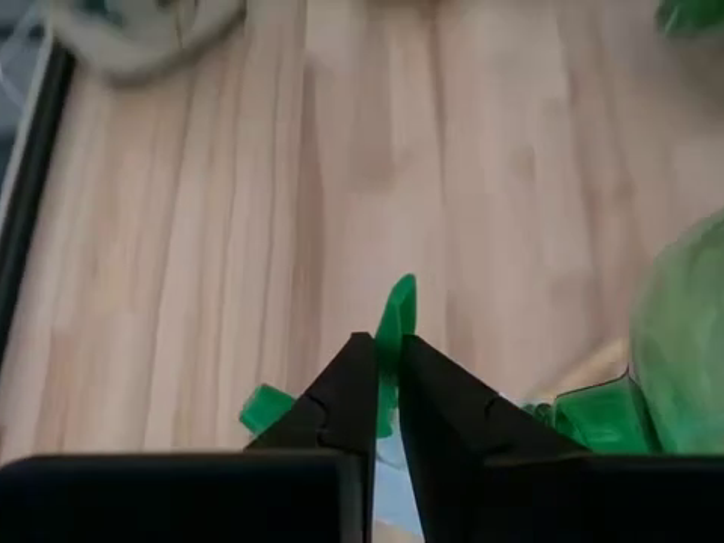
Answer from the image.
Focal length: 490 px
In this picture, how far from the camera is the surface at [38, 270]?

43.7cm

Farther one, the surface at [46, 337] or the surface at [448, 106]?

the surface at [448, 106]

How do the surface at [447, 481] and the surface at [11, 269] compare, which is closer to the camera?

the surface at [447, 481]

